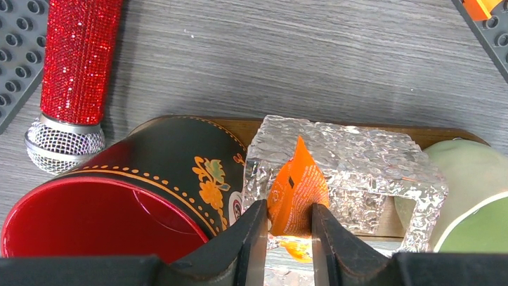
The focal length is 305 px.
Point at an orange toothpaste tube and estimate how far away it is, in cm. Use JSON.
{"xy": [298, 193], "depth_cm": 13.2}
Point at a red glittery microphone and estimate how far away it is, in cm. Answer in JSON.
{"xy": [77, 63], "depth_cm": 20.2}
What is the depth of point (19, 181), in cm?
28.0
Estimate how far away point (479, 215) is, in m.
0.236
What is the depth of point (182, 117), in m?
0.219
